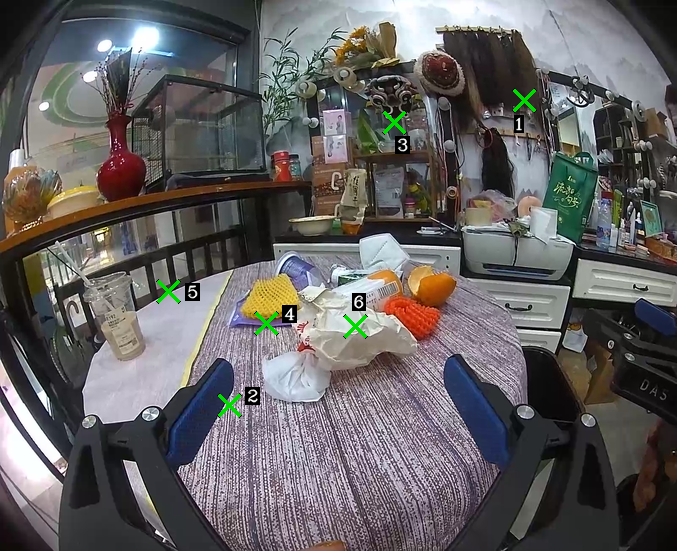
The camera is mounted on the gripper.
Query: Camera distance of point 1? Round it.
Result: 29 inches
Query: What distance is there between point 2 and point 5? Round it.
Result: 51 inches
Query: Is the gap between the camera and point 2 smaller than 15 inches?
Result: Yes
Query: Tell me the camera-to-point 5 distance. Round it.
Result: 48 inches
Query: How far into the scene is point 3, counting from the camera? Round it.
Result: 41 inches
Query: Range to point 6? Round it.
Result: 9 inches
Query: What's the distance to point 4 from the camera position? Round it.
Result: 15 inches
